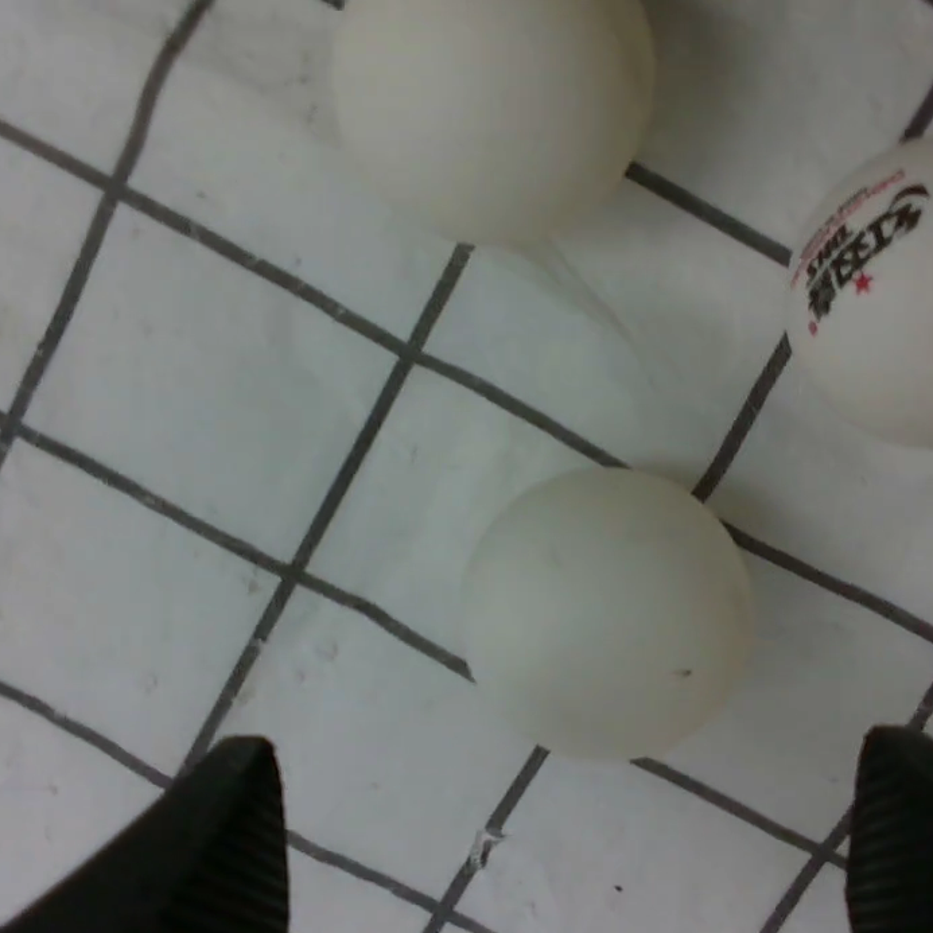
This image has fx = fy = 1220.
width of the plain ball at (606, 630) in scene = 3.9 cm
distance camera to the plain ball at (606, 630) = 15.5 cm
